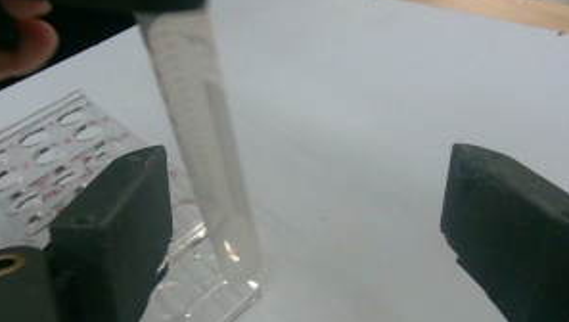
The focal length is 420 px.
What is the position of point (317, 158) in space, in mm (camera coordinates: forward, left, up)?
(296, -23, 2)

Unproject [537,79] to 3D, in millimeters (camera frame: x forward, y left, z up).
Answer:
(328, -197, 63)

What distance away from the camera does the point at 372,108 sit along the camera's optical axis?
12.94 inches

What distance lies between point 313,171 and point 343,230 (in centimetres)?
5.5

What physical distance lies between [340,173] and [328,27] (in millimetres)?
211

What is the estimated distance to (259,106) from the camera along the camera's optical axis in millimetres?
350

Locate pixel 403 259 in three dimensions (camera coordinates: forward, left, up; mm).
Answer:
(227, -65, -54)

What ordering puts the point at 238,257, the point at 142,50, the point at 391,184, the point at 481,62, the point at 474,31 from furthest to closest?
the point at 142,50 > the point at 474,31 > the point at 481,62 > the point at 391,184 > the point at 238,257

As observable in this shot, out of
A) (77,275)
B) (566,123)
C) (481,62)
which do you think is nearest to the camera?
(77,275)

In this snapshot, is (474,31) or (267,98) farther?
(474,31)

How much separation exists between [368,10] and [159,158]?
408 mm

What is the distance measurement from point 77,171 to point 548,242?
20.6 centimetres

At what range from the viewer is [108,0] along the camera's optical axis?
8.2 centimetres

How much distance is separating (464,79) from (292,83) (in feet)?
0.465

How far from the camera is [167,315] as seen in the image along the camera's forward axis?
0.218 m

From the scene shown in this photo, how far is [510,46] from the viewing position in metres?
0.367

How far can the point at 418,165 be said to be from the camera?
0.909 feet

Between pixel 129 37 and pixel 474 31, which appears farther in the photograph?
pixel 129 37

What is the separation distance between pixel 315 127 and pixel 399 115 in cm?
6.4

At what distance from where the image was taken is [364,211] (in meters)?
0.255

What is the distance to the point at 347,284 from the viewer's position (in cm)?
22.1

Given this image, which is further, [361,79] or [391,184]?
[361,79]

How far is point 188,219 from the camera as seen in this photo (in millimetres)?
175
